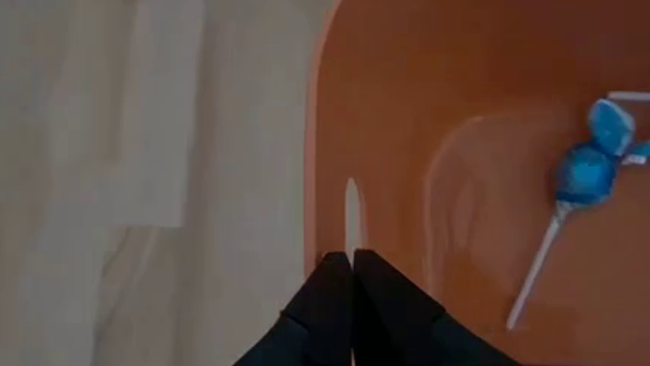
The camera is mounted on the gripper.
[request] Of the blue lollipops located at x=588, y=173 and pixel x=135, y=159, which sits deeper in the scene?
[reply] pixel x=135, y=159
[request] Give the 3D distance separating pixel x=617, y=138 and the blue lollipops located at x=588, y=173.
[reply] 2 cm
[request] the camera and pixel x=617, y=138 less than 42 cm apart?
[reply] yes
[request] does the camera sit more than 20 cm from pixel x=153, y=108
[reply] yes
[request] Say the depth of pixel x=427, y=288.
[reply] 21 cm
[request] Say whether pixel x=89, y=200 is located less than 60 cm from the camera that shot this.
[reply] yes
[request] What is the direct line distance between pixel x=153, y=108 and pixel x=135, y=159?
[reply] 3 cm
